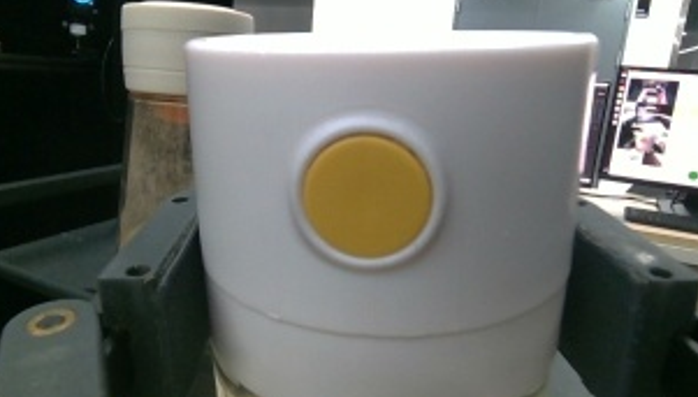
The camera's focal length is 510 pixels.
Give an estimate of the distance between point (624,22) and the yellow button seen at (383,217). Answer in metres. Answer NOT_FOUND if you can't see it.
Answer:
3.339 m
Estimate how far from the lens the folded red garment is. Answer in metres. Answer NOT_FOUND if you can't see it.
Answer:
NOT_FOUND
